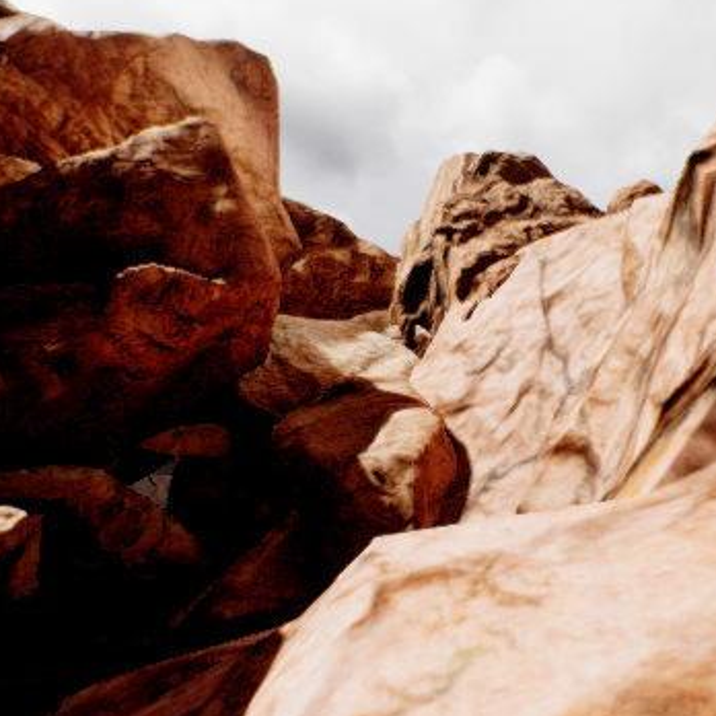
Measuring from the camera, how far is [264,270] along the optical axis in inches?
966

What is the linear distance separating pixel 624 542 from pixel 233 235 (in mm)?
21732

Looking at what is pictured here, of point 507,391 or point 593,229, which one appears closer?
point 507,391

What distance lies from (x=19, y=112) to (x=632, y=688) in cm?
4076

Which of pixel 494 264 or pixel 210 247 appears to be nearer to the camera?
pixel 210 247

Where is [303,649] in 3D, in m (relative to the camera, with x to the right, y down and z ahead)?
(-0.41, 2.38, 5.47)

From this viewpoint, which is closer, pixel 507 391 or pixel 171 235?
pixel 507 391

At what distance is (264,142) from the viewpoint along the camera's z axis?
44134 mm

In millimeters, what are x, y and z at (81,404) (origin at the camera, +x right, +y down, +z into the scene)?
(-8566, 1474, 22426)

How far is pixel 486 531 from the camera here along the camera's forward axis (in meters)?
5.76

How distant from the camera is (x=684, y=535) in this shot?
4533mm

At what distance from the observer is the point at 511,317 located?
24.2m

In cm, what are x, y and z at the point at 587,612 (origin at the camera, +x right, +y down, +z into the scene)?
(156, 171, 424)

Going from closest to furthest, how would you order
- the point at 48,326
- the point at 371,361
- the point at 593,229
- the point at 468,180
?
the point at 48,326 → the point at 593,229 → the point at 371,361 → the point at 468,180

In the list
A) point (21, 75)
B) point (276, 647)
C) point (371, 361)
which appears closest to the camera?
point (276, 647)

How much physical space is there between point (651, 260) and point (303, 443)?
16.4 m

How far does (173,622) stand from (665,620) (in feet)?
67.3

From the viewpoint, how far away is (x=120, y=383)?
22.8 metres

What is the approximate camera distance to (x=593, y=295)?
20845 mm

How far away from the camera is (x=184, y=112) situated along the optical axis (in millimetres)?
38704

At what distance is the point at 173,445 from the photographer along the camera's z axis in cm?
2888

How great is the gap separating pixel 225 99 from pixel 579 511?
4008cm

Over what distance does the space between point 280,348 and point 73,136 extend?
57.0 feet
